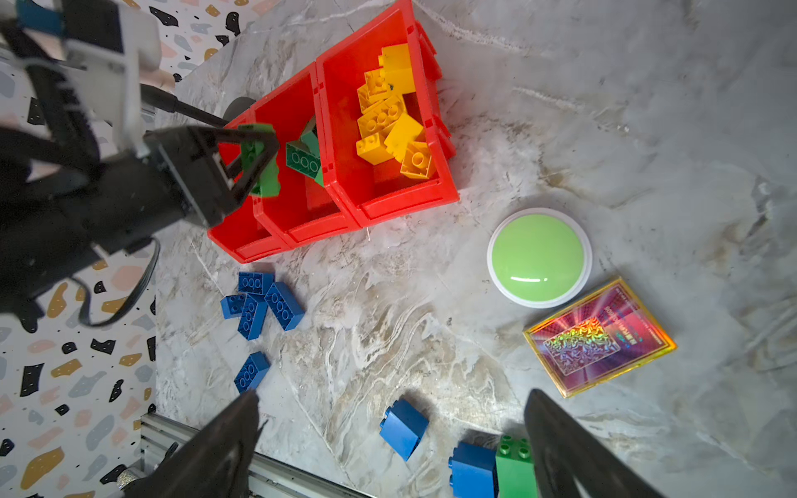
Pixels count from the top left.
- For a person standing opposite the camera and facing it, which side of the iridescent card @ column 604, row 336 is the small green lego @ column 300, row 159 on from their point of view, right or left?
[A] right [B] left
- [A] right
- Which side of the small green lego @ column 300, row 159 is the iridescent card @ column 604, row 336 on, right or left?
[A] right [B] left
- [A] right
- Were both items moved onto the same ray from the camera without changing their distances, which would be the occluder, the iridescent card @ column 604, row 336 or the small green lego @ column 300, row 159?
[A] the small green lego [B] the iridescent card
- [B] the iridescent card
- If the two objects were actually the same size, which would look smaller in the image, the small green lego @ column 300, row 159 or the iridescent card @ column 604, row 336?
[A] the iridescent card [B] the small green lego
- [B] the small green lego
